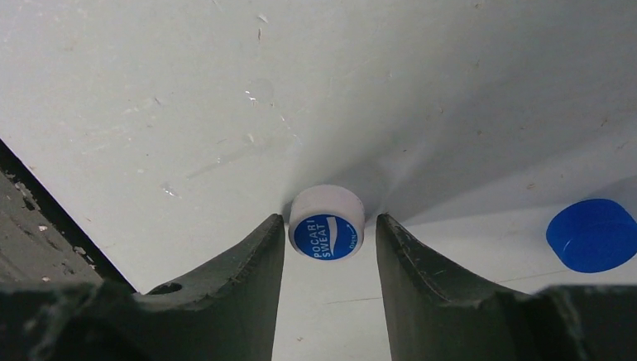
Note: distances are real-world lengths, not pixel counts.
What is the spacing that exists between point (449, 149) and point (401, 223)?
0.128ft

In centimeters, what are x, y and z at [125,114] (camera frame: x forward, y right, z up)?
(12.9, -6.9, 2.4)

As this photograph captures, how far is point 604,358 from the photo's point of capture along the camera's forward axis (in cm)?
2.9

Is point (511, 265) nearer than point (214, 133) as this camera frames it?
No

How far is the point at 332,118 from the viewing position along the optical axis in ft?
0.41

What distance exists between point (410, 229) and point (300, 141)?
2.41 inches

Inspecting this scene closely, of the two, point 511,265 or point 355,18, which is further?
point 511,265

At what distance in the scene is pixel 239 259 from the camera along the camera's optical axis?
0.316 feet

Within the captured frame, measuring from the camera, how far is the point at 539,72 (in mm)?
109

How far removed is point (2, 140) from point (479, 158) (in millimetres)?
182

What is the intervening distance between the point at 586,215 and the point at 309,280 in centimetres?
12.1

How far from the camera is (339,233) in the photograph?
0.13 m

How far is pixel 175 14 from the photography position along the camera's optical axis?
108 mm

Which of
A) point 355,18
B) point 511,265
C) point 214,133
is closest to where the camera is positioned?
point 355,18

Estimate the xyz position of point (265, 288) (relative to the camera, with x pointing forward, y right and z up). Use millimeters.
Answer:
(111, -16, -33)

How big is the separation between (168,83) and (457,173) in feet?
0.35

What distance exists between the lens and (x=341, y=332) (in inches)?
7.82

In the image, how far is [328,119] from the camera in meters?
0.12

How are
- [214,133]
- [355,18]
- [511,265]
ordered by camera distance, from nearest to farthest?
[355,18] < [214,133] < [511,265]

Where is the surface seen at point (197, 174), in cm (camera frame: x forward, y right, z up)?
(14.2, -4.8, 0.2)

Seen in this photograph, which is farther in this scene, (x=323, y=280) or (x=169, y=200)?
(x=323, y=280)

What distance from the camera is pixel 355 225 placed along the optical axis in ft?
0.44

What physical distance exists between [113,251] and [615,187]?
21.7cm
